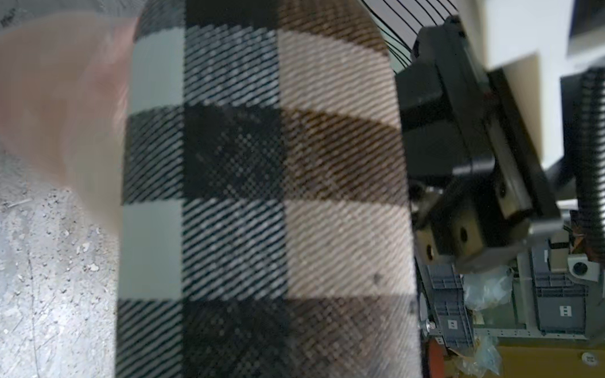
- What is the depth value of the eyeglass case at (266, 231)?
- About 7.7 centimeters
- How far from the camera would you say the spot at pixel (207, 175) is?
- About 7.6 centimeters
- How far is the spot at pixel (130, 222) from where the picture was taken?
- About 7.9 centimeters
- Need depth of the spot at pixel (505, 167) from the camera.
- About 15.9 centimeters
- Quick one: depth of the spot at pixel (542, 14)?
- About 10.2 centimeters
